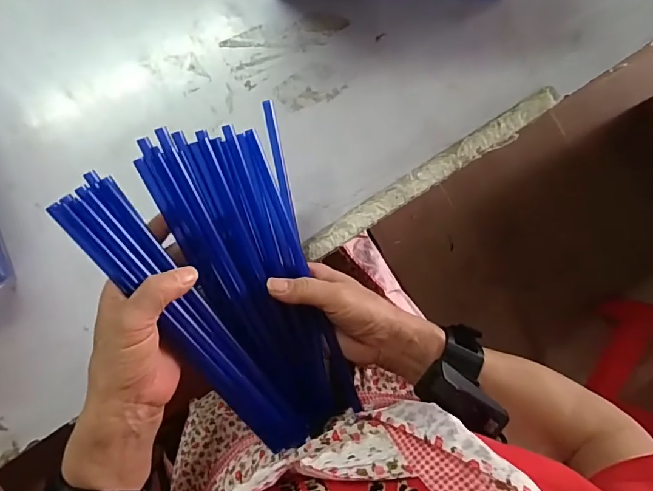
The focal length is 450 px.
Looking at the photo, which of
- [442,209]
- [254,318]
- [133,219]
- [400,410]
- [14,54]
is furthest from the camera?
[442,209]

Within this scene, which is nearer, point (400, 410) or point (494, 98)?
point (400, 410)

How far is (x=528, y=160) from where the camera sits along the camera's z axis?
4.194 ft

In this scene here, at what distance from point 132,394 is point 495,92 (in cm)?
42.3

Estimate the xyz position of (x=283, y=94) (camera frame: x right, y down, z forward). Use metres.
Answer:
(-0.043, -0.149, 0.441)

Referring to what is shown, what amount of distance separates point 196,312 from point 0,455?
0.815 ft

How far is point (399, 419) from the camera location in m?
0.26

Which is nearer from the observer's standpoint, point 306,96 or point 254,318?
point 254,318

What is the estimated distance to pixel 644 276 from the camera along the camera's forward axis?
1581 mm

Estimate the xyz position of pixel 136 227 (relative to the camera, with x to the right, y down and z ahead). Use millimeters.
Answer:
(-133, -13, 312)

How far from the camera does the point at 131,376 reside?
281 millimetres

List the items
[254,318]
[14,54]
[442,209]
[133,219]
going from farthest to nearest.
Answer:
[442,209] > [14,54] > [254,318] > [133,219]

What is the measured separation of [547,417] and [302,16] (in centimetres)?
43.1

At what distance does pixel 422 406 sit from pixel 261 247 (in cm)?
16.3

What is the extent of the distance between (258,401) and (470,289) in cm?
92.8

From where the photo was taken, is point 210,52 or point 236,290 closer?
point 236,290

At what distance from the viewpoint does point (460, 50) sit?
454 millimetres

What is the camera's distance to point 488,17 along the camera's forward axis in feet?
1.50

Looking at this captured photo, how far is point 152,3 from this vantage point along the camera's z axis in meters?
0.44

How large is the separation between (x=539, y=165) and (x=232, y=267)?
3.888ft

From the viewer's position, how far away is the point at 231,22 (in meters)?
0.44

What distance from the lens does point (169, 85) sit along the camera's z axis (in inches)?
17.08

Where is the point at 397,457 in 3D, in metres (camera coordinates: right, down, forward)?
(0.040, 0.121, 0.254)
